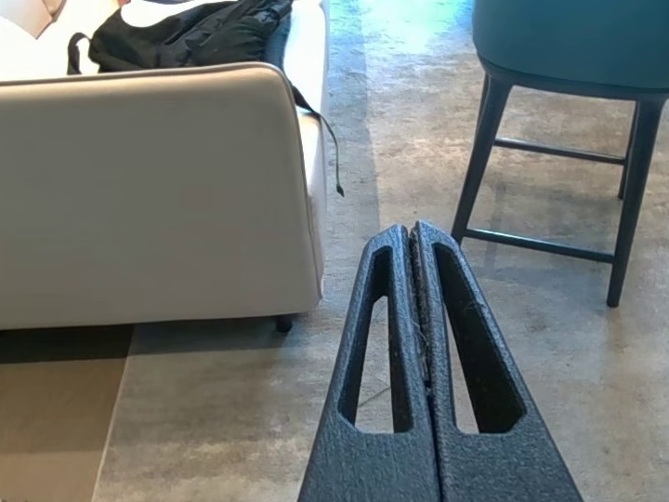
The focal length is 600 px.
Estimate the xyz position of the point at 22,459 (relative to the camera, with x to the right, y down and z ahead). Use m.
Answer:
(-0.603, 0.405, 1.172)

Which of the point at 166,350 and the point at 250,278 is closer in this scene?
the point at 250,278

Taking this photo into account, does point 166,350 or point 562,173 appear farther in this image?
point 562,173

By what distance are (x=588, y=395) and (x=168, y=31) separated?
108.8cm

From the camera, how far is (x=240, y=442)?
114.7 centimetres

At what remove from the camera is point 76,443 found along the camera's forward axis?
3.878 ft

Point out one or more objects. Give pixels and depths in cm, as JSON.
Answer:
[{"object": "wood floor", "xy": [6, 434], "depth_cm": 121.2}]

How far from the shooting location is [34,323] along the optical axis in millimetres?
1186

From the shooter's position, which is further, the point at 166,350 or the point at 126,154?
the point at 166,350

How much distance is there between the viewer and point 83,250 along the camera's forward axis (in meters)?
1.032

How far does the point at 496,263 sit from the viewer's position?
1398 millimetres

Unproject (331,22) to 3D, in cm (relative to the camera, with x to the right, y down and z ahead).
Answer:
(-1.1, -81.7, 217.9)

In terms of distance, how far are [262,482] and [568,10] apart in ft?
3.070

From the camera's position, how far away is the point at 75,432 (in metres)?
1.200

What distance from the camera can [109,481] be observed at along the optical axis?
1.120 m

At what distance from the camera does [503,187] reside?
1.567m

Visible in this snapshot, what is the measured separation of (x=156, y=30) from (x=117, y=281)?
1.609ft

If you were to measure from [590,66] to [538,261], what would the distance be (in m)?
0.567
